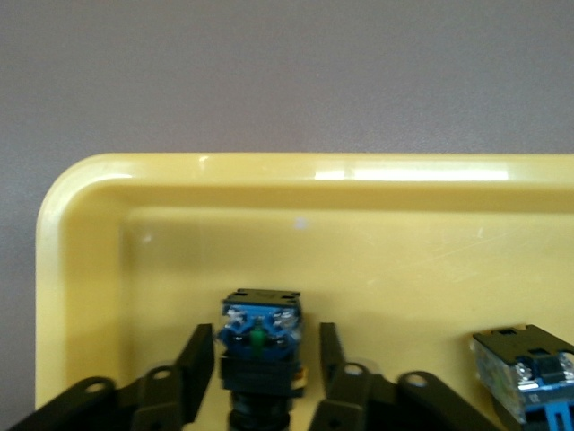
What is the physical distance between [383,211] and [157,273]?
0.396 ft

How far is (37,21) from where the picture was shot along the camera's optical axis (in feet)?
0.61

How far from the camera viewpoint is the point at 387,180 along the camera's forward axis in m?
0.15

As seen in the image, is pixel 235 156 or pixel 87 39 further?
pixel 87 39

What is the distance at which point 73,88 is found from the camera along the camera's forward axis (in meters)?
0.18

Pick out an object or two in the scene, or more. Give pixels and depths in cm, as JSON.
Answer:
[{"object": "button", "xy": [261, 338], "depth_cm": 14.3}]

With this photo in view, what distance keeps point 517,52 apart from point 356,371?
0.17 m

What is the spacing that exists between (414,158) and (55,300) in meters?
0.17

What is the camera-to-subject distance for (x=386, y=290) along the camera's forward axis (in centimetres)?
17.3

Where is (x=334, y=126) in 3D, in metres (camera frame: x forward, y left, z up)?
(0.174, -0.023, 0.045)

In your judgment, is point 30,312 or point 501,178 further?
point 30,312

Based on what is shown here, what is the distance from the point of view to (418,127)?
171mm

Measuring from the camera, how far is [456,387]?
0.562 ft

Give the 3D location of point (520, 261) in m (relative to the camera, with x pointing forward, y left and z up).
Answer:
(0.168, -0.113, -0.022)

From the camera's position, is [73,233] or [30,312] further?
[30,312]

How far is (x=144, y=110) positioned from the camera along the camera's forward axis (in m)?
0.18

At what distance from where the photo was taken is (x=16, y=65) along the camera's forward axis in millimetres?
186

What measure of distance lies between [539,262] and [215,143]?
171 millimetres
